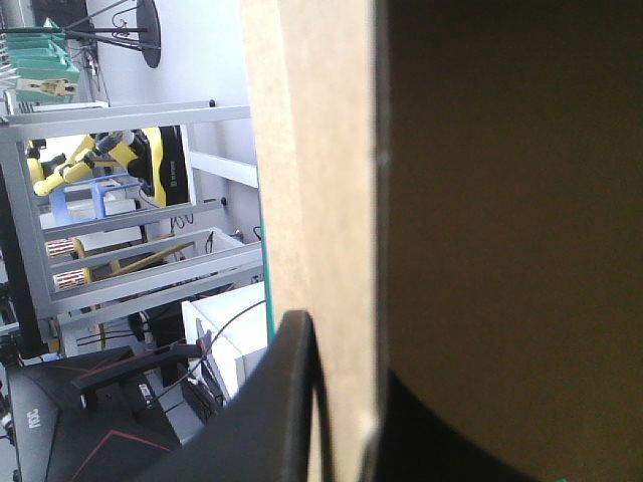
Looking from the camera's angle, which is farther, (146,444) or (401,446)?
(146,444)

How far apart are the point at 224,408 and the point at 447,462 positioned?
0.112ft

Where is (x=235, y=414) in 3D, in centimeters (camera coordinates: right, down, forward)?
(-1.2, 3.0, 7.5)

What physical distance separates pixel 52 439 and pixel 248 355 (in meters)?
0.62

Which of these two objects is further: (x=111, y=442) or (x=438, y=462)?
(x=111, y=442)

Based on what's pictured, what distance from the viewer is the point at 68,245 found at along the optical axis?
11.188ft

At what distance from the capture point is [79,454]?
138.6 cm

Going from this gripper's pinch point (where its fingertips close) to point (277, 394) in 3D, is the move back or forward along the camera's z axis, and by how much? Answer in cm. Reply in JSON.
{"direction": "back", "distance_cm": 4.0}

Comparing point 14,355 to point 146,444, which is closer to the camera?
point 146,444

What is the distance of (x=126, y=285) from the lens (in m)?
2.01

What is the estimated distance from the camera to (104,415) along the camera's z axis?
5.029 ft

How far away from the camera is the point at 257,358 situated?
1414mm

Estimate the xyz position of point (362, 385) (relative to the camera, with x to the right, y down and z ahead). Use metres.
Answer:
(0.008, 0.028, 0.083)

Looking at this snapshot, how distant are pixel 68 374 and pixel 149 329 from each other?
0.79 metres

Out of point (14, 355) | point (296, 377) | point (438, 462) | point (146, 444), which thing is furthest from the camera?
point (14, 355)

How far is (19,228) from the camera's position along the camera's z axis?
1.89 meters

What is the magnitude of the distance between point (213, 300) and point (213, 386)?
0.34 m

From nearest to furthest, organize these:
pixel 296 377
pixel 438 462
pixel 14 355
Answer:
pixel 438 462
pixel 296 377
pixel 14 355

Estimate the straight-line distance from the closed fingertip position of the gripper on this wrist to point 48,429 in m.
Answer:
1.68

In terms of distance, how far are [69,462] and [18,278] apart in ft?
2.69

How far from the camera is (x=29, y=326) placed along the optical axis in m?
1.93

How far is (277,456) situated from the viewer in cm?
6.3

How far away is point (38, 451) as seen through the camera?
139.9 centimetres

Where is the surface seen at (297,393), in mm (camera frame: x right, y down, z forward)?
(-3, 29, 81)

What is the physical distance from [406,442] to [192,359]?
74.49 inches

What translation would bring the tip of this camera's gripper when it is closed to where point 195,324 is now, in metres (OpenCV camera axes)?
(-0.450, 0.370, 1.717)
